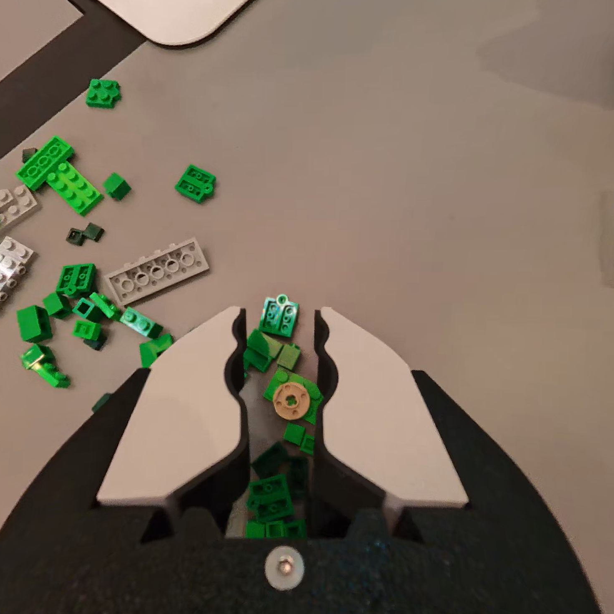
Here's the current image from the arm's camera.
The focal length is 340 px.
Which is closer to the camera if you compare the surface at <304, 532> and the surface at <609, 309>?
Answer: The surface at <304, 532>.
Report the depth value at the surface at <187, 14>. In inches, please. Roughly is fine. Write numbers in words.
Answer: Eight inches.
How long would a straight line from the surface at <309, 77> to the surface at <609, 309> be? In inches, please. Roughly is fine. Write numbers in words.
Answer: Seven inches.
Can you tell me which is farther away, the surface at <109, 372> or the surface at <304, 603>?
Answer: The surface at <109, 372>.
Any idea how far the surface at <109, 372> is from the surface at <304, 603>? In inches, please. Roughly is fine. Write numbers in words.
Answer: Six inches.
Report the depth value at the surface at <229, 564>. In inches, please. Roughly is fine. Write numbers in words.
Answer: Two inches.
